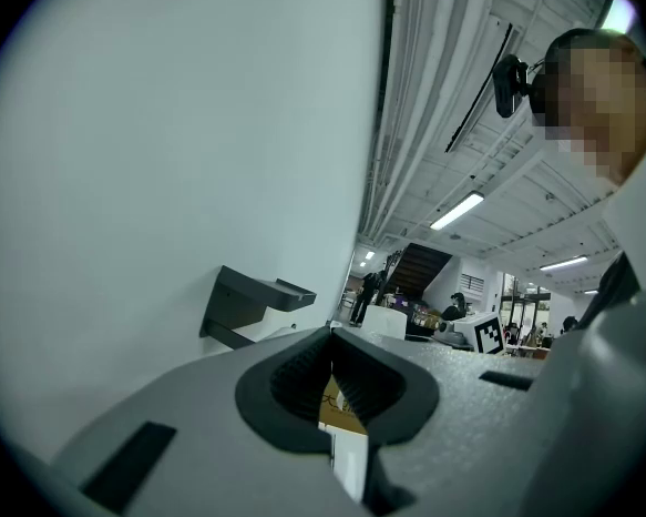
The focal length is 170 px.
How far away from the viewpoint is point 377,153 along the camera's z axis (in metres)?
1.496

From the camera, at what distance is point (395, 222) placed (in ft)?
11.521

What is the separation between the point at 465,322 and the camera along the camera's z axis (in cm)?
20.8

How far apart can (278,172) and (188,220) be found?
0.516ft

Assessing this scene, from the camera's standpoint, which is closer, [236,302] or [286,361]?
[286,361]

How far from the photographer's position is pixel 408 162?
5.184 ft

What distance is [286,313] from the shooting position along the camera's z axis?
496 mm

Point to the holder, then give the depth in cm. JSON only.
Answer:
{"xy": [252, 305], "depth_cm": 28.0}

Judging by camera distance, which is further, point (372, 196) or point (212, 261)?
point (372, 196)

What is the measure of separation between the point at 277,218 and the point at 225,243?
4.61 inches

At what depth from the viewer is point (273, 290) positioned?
0.564ft

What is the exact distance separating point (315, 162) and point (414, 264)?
14.826 ft

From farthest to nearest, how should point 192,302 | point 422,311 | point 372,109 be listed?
point 422,311
point 372,109
point 192,302

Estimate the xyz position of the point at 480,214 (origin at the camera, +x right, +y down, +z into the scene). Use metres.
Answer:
(2.621, -0.695, 2.102)

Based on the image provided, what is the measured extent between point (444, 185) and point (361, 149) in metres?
1.890

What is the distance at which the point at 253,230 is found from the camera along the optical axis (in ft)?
0.741

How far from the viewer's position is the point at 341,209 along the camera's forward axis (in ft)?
2.947

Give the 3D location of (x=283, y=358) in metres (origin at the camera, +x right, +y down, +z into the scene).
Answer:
(-0.018, 0.045, 0.069)
